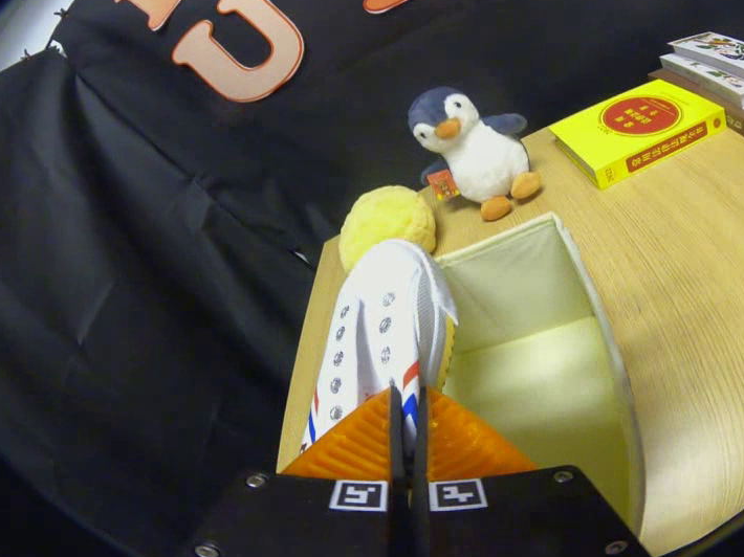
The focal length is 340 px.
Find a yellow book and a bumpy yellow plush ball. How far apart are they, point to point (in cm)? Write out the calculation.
Yellow book: at (621, 134), depth ≈ 41.8 cm
Bumpy yellow plush ball: at (389, 213), depth ≈ 49.2 cm
Gap across the image ≈ 37.4 cm
Depth gap = 49.2 - 41.8 = 7.4 cm
Distance = √(gap across the image² + depth gap²) = √(37.4² + 7.4²) = 38.1 cm
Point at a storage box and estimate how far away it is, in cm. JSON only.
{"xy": [538, 378], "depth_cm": 29.9}
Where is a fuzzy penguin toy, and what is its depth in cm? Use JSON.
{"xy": [477, 145], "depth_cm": 46.5}
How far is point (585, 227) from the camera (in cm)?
40.4
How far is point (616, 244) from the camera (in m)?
0.357
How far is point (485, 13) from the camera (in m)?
0.499
